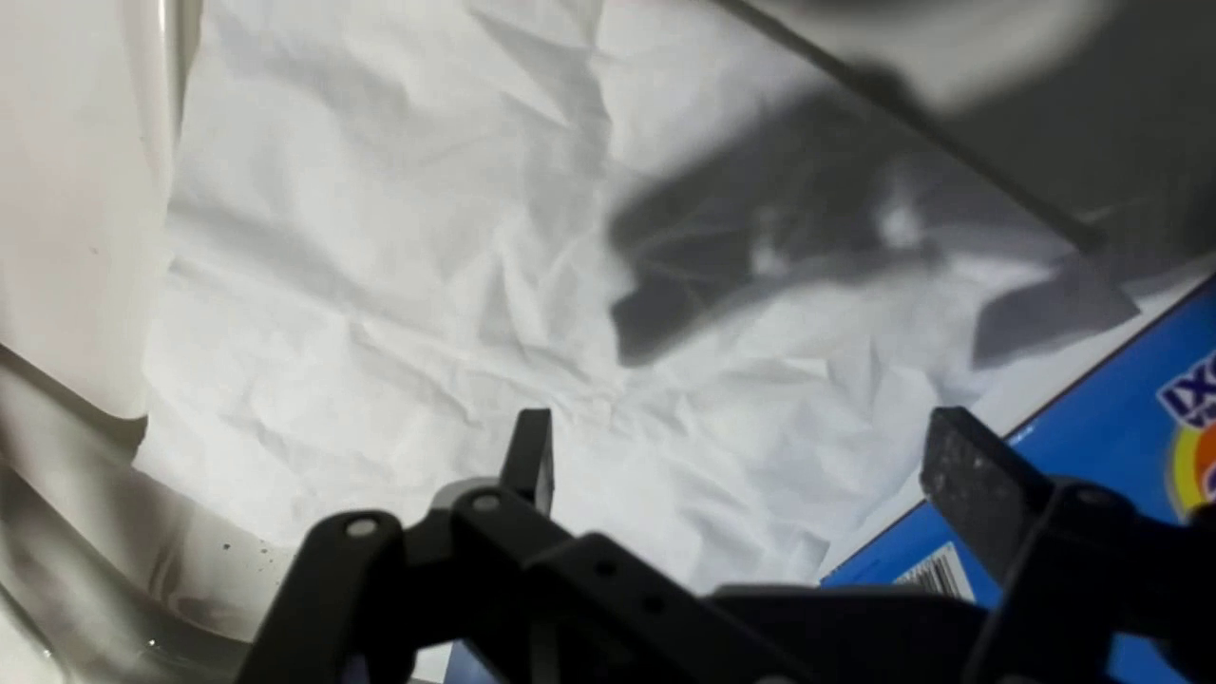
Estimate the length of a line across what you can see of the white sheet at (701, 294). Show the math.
Actual size ≈ 23.9 cm
Opposite edges: (171, 238), (1075, 334)
Size in pixels = √((1075 − 171)² + (334 − 238)²) = 909 px
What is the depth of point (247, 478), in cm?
22.4
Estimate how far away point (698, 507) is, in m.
0.24
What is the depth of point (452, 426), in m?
0.21
